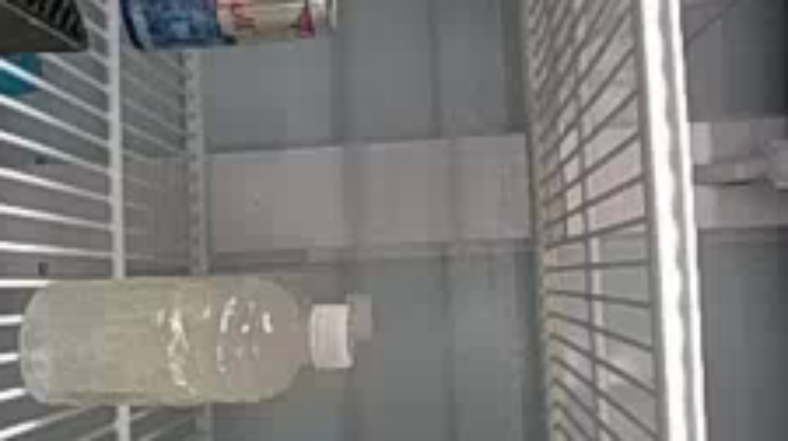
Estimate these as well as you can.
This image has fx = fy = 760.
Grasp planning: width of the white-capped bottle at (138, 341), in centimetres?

5.7 centimetres.

